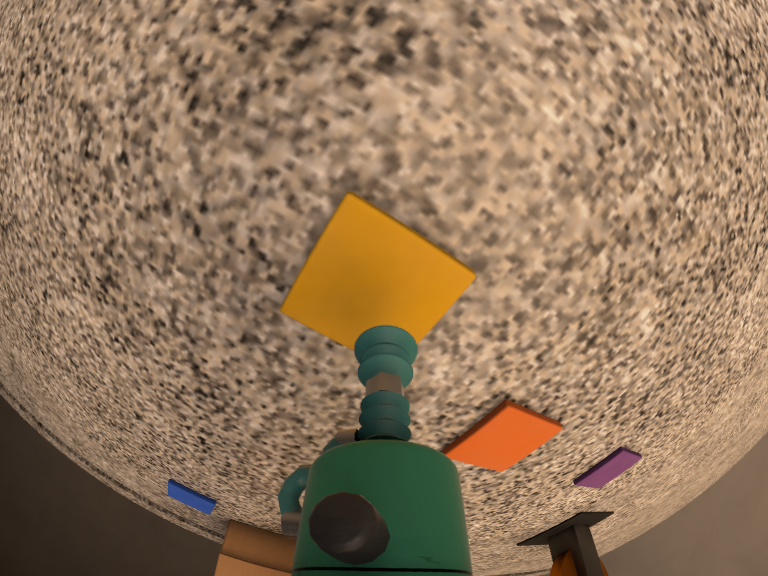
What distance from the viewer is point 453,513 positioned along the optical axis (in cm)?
5.4

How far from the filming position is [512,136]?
0.12m

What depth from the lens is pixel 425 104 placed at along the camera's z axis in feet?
0.37

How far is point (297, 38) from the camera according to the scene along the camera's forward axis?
99 mm

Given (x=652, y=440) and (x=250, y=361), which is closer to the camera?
(x=250, y=361)

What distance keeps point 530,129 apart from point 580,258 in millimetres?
72

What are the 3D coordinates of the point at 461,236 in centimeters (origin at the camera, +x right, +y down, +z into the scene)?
(3.5, -2.4, 14.1)

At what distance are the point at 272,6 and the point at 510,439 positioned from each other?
11.61 inches

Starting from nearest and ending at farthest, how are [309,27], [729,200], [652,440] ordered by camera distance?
[309,27]
[729,200]
[652,440]

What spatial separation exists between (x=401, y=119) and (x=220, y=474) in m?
0.35

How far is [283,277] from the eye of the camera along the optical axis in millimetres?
152

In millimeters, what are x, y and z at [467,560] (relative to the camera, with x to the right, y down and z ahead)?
(17, 56, 46)

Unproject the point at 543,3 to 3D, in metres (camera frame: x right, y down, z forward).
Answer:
(0.069, -0.124, 0.086)

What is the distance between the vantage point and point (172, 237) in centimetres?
14.2

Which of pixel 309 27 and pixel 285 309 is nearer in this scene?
pixel 309 27

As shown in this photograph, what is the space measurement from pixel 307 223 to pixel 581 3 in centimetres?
17.0

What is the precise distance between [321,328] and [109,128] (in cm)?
16.5

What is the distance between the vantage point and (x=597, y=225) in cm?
13.5

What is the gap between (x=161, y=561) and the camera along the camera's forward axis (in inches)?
82.38

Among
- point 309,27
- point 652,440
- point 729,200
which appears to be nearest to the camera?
point 309,27

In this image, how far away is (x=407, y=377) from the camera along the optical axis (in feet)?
0.36

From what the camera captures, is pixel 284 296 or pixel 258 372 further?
pixel 258 372

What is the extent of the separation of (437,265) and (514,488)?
278mm
